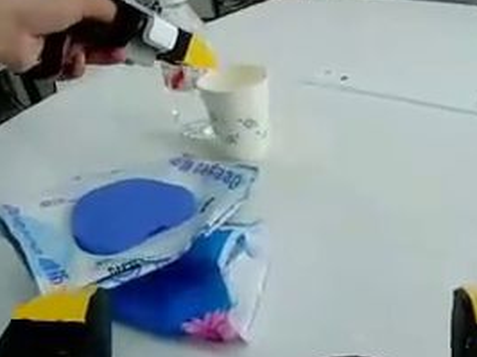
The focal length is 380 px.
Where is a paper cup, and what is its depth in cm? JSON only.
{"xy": [234, 92], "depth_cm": 35.7}
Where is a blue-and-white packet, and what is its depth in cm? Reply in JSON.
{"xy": [34, 221], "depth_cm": 23.8}
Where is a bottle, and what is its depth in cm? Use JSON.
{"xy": [178, 78], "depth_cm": 40.8}
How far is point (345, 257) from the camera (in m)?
0.268
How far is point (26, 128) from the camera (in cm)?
55.7
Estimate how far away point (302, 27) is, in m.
0.826
